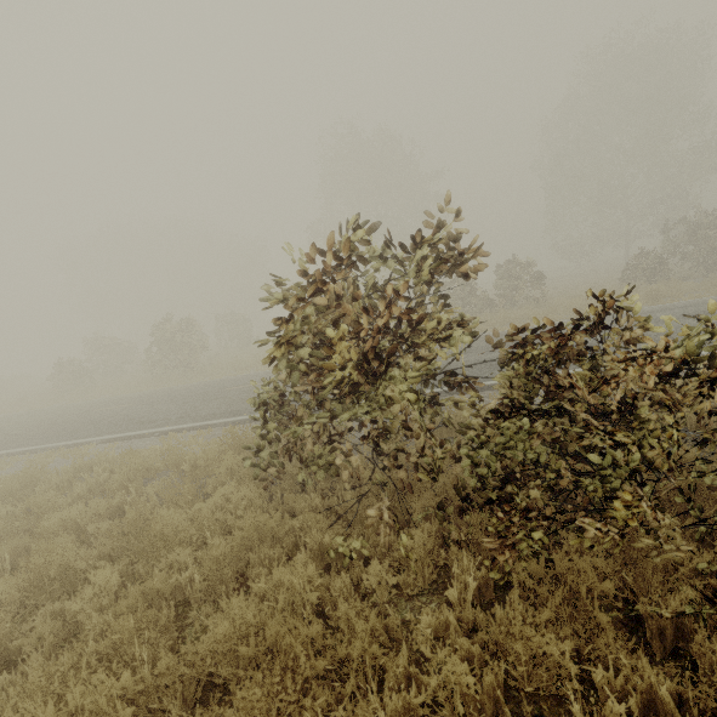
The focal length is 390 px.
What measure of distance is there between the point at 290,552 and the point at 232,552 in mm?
760

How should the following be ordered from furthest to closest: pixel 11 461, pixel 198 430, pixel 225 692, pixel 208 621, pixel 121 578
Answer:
pixel 11 461 > pixel 198 430 > pixel 121 578 > pixel 208 621 > pixel 225 692

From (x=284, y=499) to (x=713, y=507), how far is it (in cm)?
502

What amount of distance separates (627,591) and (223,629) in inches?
128

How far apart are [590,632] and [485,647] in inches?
30.2

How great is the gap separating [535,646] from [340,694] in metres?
1.44

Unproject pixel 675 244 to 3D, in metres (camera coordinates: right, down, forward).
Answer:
(18.35, -6.59, 22.88)

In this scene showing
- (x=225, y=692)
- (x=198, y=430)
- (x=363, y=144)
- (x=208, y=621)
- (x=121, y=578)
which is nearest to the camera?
(x=225, y=692)

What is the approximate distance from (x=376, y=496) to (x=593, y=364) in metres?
3.28

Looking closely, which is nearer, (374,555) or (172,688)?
(172,688)

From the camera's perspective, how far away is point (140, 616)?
3.66m

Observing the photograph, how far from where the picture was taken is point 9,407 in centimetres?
2391

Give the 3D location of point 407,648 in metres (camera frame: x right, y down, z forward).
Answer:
(0.41, 2.45, 3.20)

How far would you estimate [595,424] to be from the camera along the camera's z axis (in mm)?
2904

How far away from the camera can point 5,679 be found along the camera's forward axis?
3.66m

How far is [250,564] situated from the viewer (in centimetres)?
430

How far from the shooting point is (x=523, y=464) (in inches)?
124

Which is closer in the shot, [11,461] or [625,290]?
[625,290]
